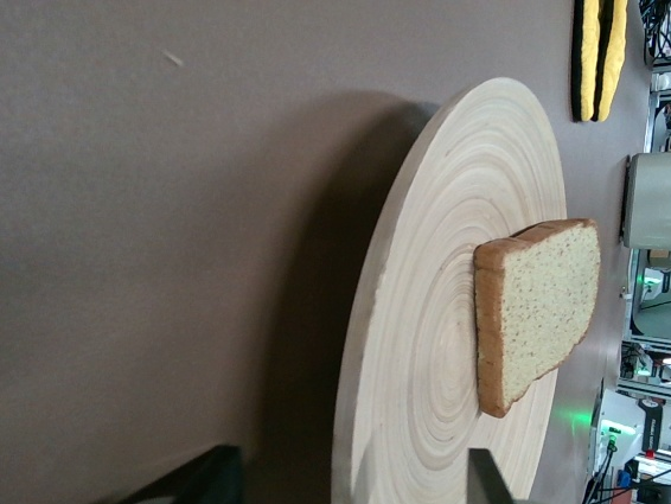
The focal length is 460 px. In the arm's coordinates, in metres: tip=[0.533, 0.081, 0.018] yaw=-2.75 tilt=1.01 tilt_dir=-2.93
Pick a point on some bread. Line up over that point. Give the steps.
Bread: at (541, 307)
Where the gripper would land: (302, 443)
Error right in the image ≈ 0.193 m
Error up in the image ≈ 0.011 m
Image right, in the arm's axes = (cos(yaw), sin(yaw)) = (cos(-2.75), sin(-2.75)) = (-0.924, -0.382)
Image up, in the arm's axes = (-sin(yaw), cos(yaw)) = (0.382, -0.924)
Move = error right × image right + error up × image up = 0.193 × (-0.924, -0.382) + 0.011 × (0.382, -0.924) = (-0.174, -0.084) m
Goal = tip + move = (0.533, 0.081) + (-0.174, -0.084) = (0.359, -0.003) m
Length of the move = √((-0.174)² + (-0.084)²) = 0.193 m
Lined up already (within 0.02 m)? 0.193 ≥ 0.02, so no
